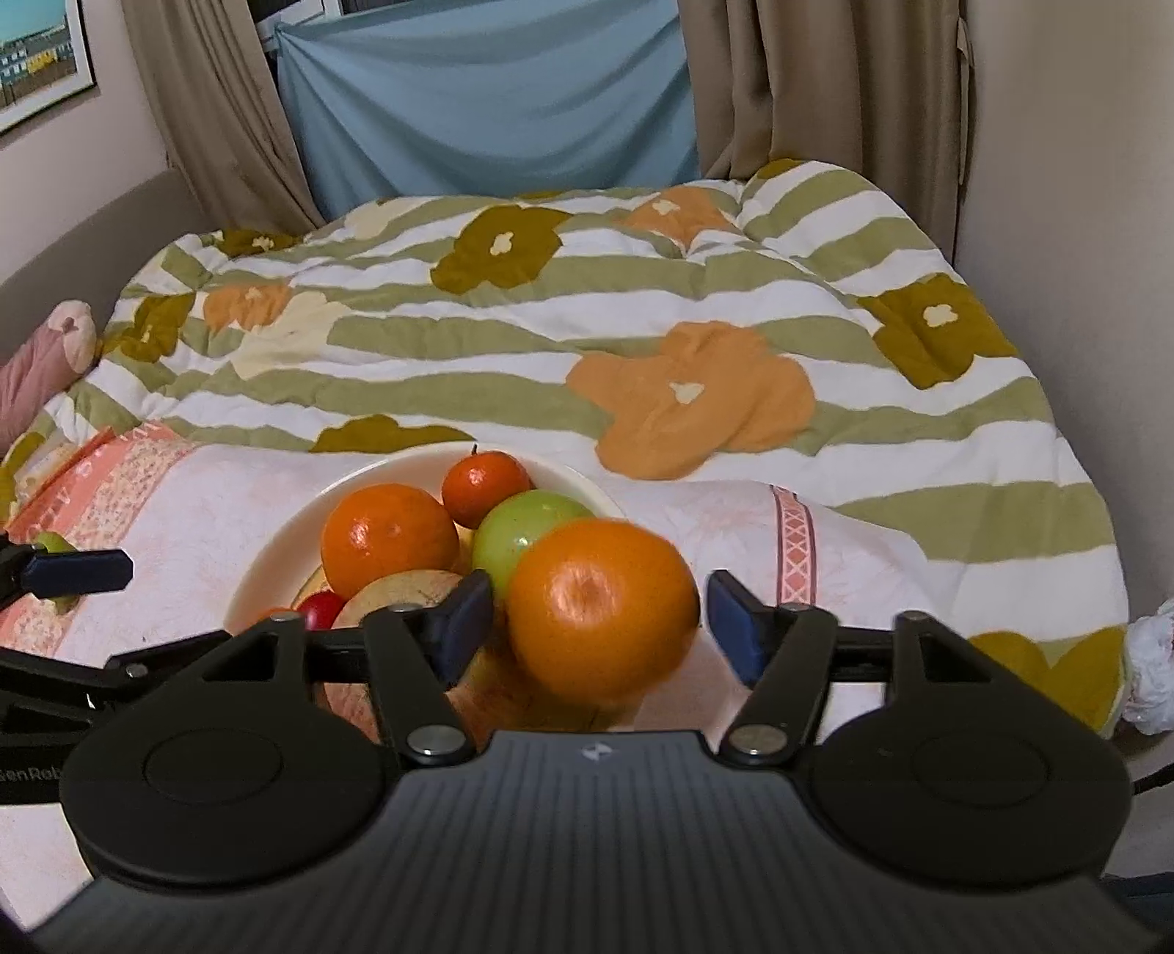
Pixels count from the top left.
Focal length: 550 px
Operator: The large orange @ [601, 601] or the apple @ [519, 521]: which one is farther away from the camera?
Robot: apple
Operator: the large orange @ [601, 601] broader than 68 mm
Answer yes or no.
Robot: No
